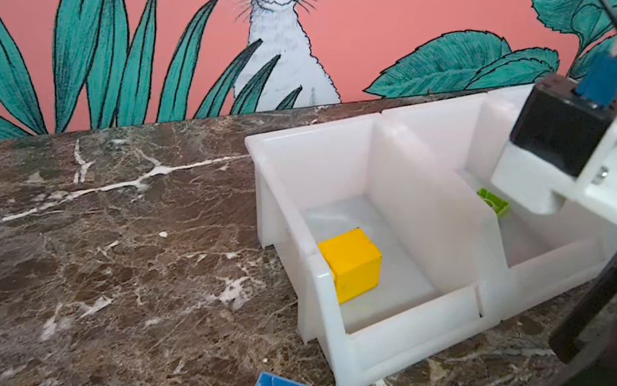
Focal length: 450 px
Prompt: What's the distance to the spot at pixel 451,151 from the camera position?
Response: 439 mm.

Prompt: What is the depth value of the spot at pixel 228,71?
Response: 543 mm.

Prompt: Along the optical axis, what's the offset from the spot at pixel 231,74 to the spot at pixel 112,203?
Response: -134 mm.

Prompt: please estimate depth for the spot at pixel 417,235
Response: 348 mm.

